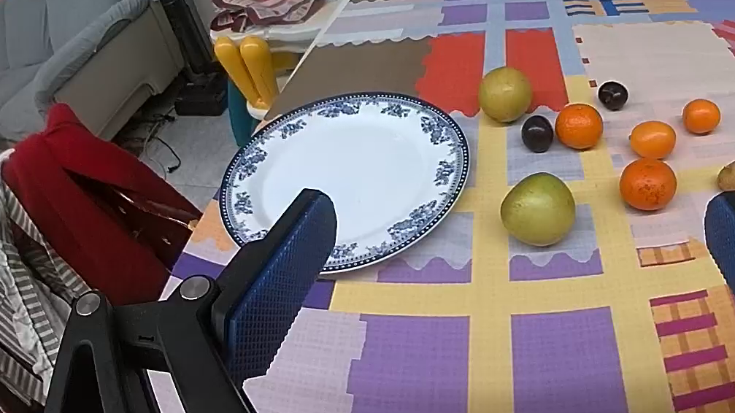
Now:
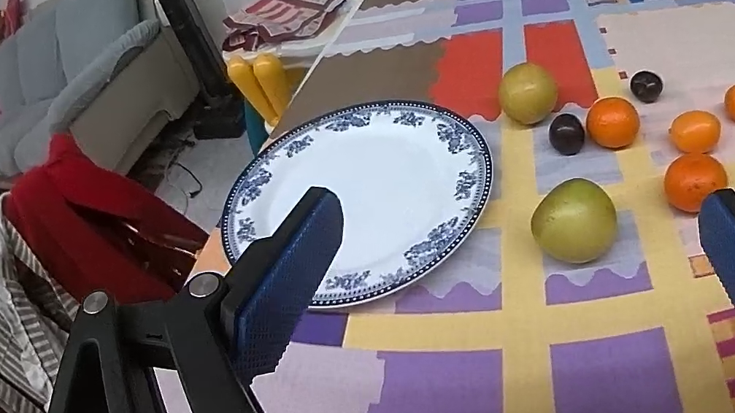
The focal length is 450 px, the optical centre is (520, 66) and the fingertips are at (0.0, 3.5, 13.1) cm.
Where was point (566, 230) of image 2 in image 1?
[530, 218]
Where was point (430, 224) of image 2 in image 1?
[411, 205]
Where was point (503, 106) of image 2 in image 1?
[482, 105]
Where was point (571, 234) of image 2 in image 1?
[534, 221]
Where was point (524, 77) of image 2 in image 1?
[503, 79]
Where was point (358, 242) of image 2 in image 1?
[348, 220]
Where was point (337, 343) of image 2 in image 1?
[324, 306]
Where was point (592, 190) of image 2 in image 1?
[556, 184]
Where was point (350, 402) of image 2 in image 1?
[335, 358]
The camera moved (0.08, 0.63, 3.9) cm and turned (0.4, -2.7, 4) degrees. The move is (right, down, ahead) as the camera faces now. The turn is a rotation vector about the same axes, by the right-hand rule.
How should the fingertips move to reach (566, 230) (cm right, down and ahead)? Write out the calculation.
In image 1: (530, 218)
Lens distortion: too large to triangulate
Depth ≈ 22.8 cm
Right of the camera ≈ 2.4 cm
Down from the camera ≈ 8.8 cm
From the fingertips = (right, down, depth) − fingertips = (2.4, 8.8, 22.8) − (0.0, 3.5, 13.1) = (2.4, 5.3, 9.7) cm
Is that point where the fingertips would close? no
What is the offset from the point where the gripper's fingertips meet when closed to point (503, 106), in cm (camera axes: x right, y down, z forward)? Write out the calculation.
In image 1: (482, 105)
Lens distortion: small
Without the rotation = (482, 105) rotated by (-0.4, 2.7, -4) degrees = (506, 110)
Disparity in y = 110 − 106 = 4 px, too small to triangulate
Depth ≈ 35.9 cm
Right of the camera = (x − centre x) × depth ÷ focal length = (503 − 520) × 35.9 ÷ 450 = -1.4 cm
Down from the camera = (y − centre y) × depth ÷ focal length = (106 − 66) × 35.9 ÷ 450 = 3.2 cm
From the fingertips = (right, down, depth) − fingertips = (-1.4, 3.2, 35.9) − (0.0, 3.5, 13.1) = (-1.4, -0.3, 22.8) cm
Is that point where the fingertips would close? no
